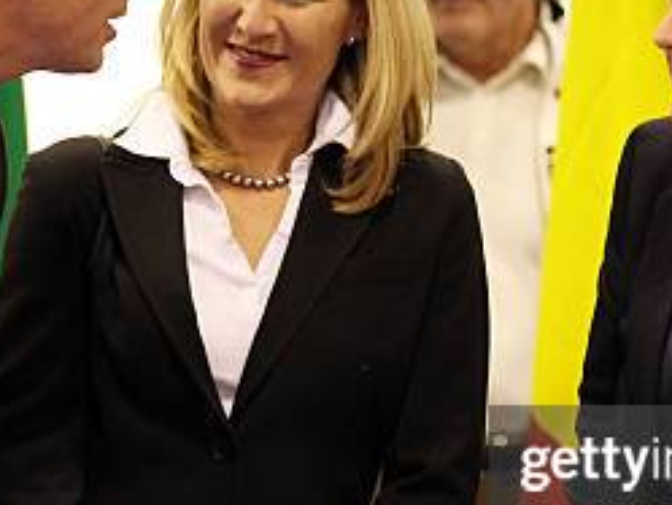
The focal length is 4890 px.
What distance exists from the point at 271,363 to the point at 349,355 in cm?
10

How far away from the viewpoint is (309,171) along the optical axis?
208 inches

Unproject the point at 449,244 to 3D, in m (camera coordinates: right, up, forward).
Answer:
(0.12, 0.01, 5.27)

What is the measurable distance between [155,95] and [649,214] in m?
0.56

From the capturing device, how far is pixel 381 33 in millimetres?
5253

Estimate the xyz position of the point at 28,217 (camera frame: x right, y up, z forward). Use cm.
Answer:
(-32, 4, 516)

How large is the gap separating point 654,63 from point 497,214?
3.22 feet

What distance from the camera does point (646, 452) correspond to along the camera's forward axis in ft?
16.7

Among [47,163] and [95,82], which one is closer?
[47,163]

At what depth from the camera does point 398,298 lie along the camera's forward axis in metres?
5.18

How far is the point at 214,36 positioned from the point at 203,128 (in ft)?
0.39

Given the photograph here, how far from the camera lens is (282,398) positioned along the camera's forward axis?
5057 mm

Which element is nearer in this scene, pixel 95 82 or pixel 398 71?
pixel 398 71

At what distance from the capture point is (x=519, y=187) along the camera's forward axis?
307 inches

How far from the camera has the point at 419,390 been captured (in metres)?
5.20

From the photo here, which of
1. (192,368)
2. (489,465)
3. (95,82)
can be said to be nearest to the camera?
(192,368)

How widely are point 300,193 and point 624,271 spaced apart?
0.36 m

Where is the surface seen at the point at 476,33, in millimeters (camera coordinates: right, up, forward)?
(232, 361, 8090)

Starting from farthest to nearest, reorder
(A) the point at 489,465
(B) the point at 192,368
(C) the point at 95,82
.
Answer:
(C) the point at 95,82, (A) the point at 489,465, (B) the point at 192,368

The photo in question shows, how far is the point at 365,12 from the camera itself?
17.4 feet

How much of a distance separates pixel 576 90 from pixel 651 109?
0.42 feet

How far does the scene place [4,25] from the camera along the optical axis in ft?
15.4

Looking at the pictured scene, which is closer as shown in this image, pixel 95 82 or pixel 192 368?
pixel 192 368
